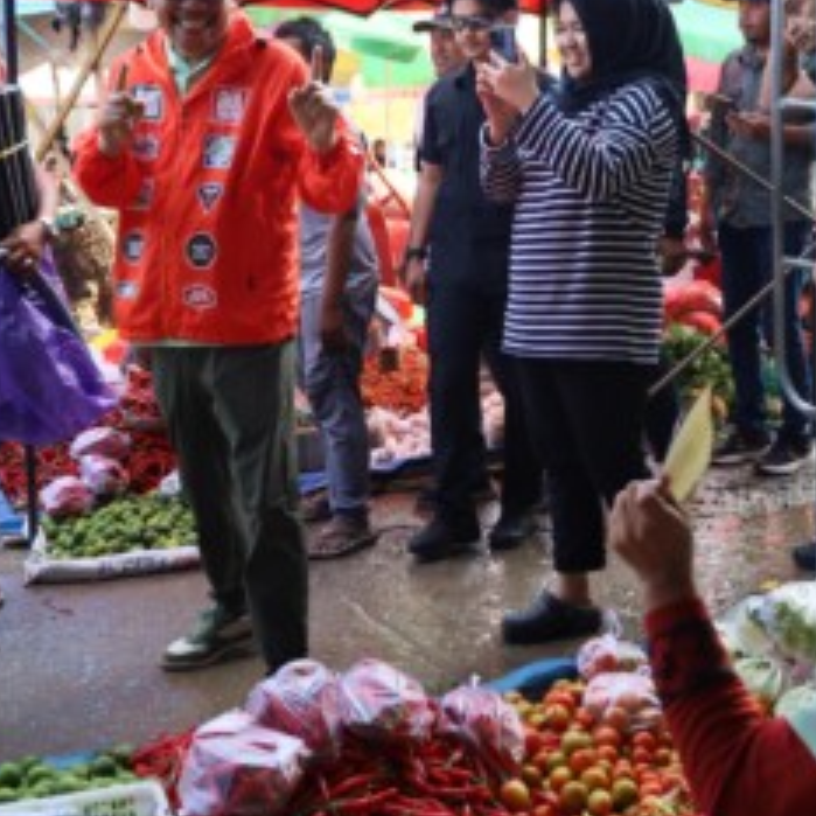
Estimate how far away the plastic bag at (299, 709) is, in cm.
319.1
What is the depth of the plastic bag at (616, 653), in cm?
371.9
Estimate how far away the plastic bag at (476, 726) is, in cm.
328.4
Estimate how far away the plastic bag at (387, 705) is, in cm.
322.3
